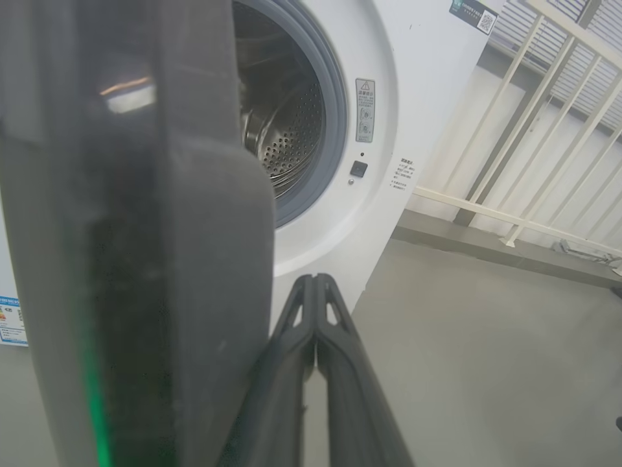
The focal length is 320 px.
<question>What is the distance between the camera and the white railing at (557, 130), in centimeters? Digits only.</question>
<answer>131.3</answer>
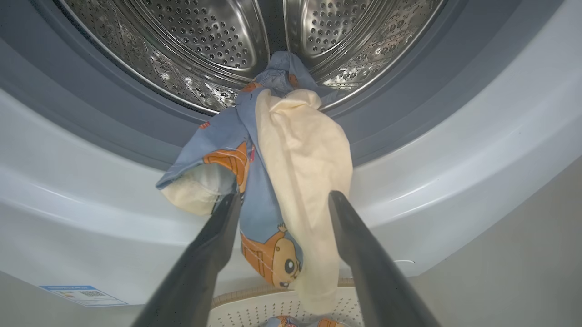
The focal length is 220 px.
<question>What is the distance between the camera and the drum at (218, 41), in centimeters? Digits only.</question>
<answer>40.2</answer>
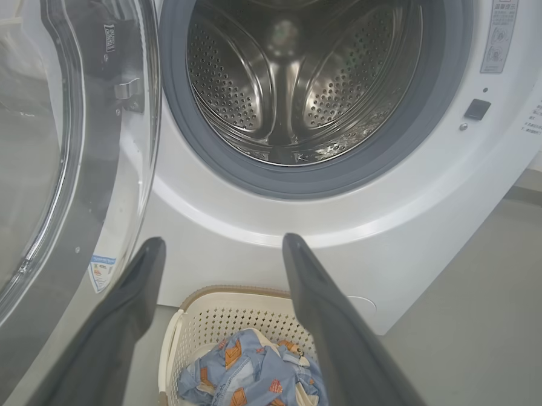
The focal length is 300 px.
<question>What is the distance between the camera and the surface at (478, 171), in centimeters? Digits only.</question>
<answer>39.0</answer>
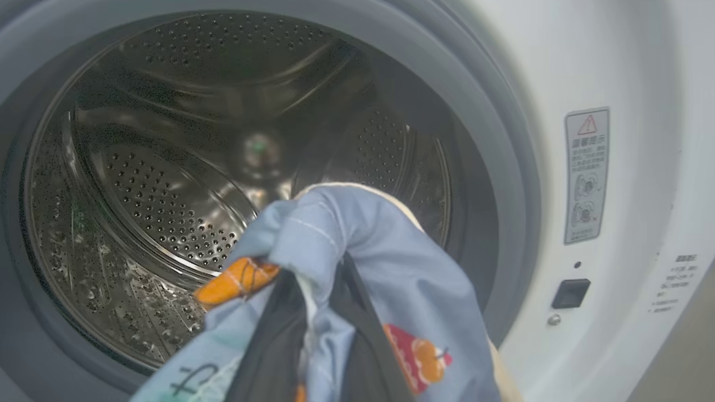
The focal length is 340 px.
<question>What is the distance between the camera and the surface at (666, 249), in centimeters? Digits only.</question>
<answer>20.4</answer>
